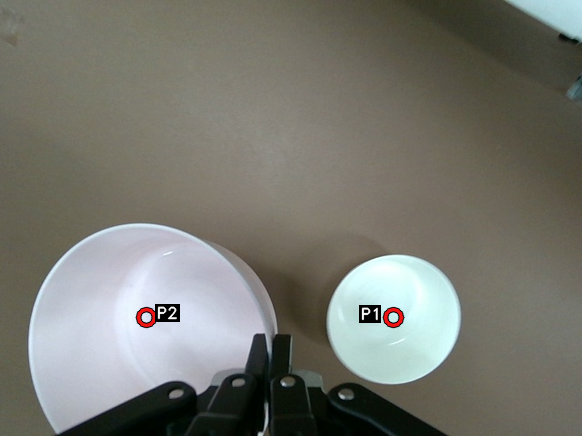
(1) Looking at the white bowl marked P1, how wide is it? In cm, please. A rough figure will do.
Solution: 12 cm
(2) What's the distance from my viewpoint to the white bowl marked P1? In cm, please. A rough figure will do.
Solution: 36 cm
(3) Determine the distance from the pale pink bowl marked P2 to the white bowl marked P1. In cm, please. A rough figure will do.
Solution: 24 cm
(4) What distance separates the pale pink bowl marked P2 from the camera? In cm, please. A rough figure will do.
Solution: 21 cm
